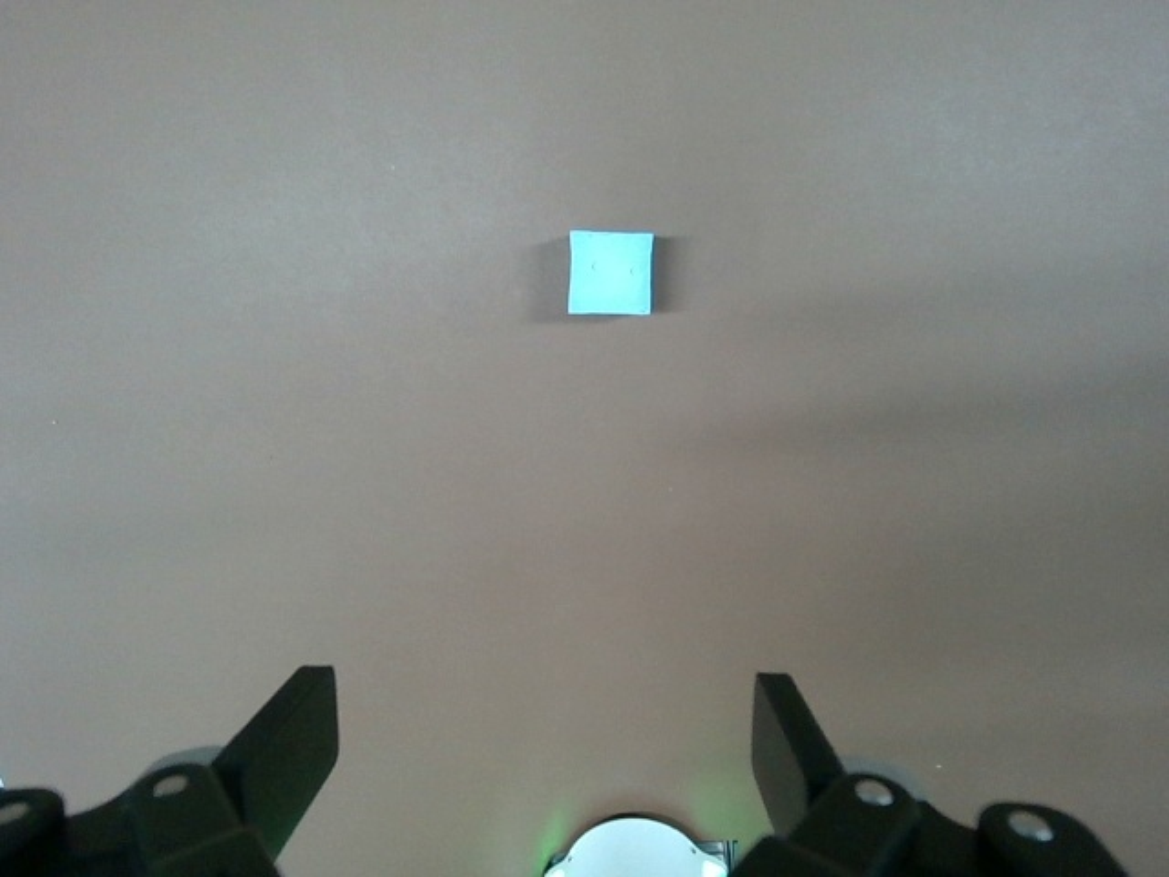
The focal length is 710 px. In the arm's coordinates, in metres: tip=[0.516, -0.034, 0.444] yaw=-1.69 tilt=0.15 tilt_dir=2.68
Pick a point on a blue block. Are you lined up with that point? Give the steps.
Blue block: pixel (610, 260)
Spot straight below the gripper: (603, 402)
Error right in the picture ≈ 0.009 m
Error up in the picture ≈ 0.114 m
Picture right, in the arm's axes = (cos(yaw), sin(yaw)) = (cos(-1.69), sin(-1.69)) = (-0.119, -0.993)
Picture up, in the arm's axes = (-sin(yaw), cos(yaw)) = (0.993, -0.119)
Move = error right * picture right + error up * picture up = 0.009 * (-0.119, -0.993) + 0.114 * (0.993, -0.119) = (0.112, -0.023) m
Goal = tip + move = (0.516, -0.034) + (0.112, -0.023) = (0.628, -0.057) m
Length of the move = sqrt(0.112^2 + (-0.023)^2) = 0.114 m
Lined up (within 0.02 m)? 0.114 >= 0.02, so no
